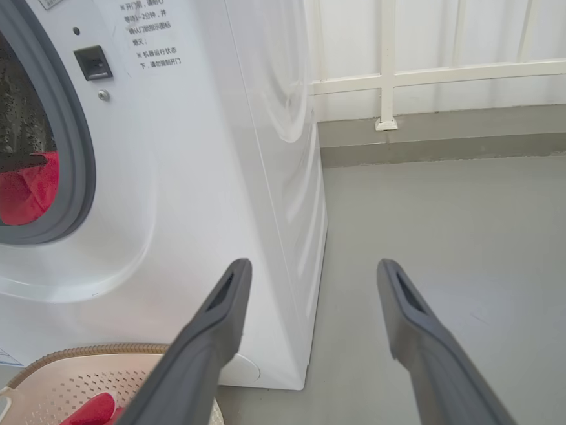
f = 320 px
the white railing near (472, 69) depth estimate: 965 millimetres
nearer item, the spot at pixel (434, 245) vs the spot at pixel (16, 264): the spot at pixel (16, 264)
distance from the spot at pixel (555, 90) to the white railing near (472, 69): 331 millimetres
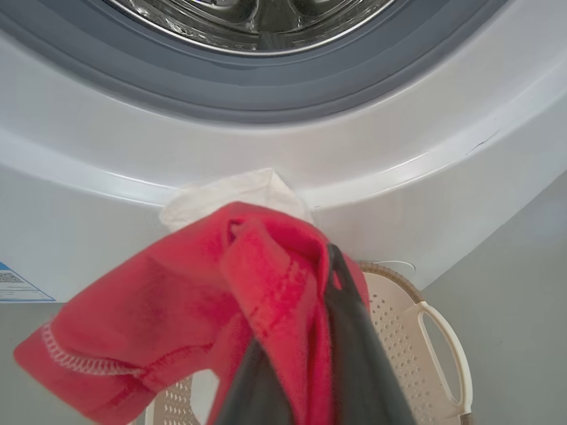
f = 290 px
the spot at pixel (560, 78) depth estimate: 171 millimetres
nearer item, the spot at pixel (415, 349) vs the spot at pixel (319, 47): the spot at pixel (319, 47)
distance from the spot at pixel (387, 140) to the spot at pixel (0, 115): 274 millimetres
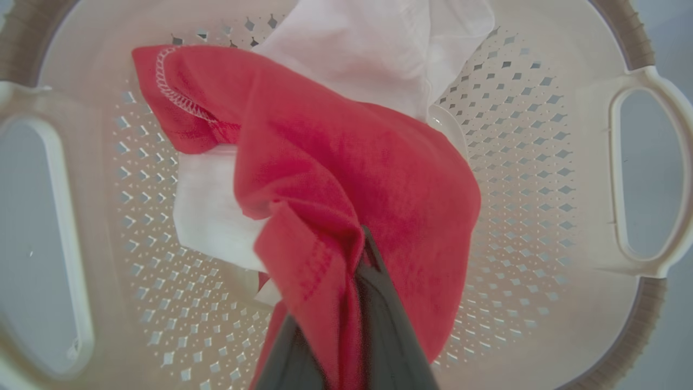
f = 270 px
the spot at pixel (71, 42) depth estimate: 134 millimetres
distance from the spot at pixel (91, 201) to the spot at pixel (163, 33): 119 millimetres
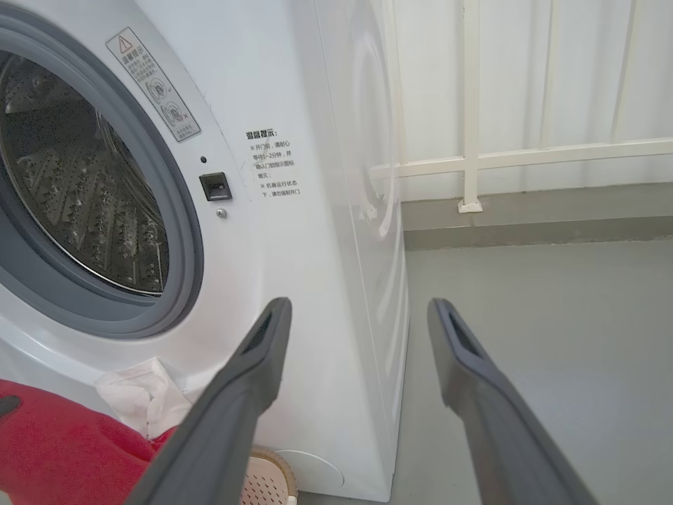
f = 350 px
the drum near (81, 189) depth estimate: 630 millimetres
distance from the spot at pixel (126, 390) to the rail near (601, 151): 1236 millimetres
